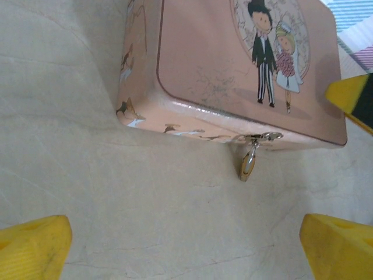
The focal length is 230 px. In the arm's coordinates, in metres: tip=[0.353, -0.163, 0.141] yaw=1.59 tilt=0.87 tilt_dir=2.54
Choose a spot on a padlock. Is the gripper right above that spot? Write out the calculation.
Padlock: at (249, 161)
Spot straight below the gripper: (102, 209)
Offset right in the picture: about 0.145 m
Offset up in the picture: about 0.045 m
Picture right, in the arm's axes = (cos(yaw), sin(yaw)) = (cos(1.59), sin(1.59)) = (-0.019, 1.000)
Picture up, in the arm's axes = (-sin(yaw), cos(yaw)) = (-1.000, -0.019)
Move = offset right * picture right + offset up * picture up = 0.145 * (-0.019, 1.000) + 0.045 * (-1.000, -0.019) = (-0.048, 0.144) m
New position = tip + move = (0.353, -0.163) + (-0.048, 0.144) = (0.305, -0.019) m
Length of the move = sqrt((-0.048)^2 + 0.144^2) = 0.152 m
Lined up (within 0.02 m)? 0.152 >= 0.02, so no
